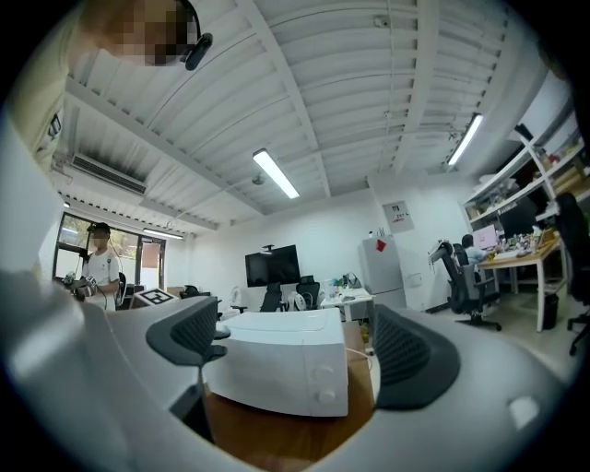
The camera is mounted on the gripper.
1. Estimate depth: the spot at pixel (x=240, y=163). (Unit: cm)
That's 204.7 centimeters.
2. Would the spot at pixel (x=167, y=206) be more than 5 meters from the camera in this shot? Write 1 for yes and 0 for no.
0
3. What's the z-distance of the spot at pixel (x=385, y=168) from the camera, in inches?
The spot at pixel (x=385, y=168) sits about 94.7 inches away.
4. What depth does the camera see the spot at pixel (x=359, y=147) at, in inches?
Its depth is about 76.9 inches.
